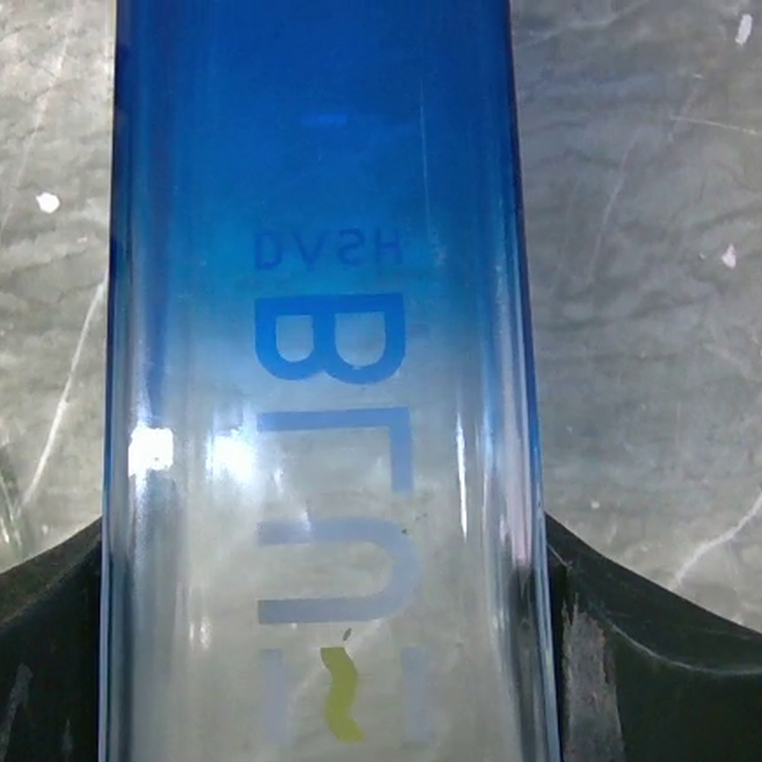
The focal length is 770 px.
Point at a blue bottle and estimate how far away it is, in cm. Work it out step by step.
Location: (331, 708)
Edges: (109, 422), (534, 422)
Apparent size = 534 - 109 = 425 px
Actual size ≈ 5.8 cm
Distance from the camera = focal length · actual size / apparent size = 770 · 5.8 / 425 = 10.5 cm
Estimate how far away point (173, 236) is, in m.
0.106
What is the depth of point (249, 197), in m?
0.107
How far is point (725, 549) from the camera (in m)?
0.250
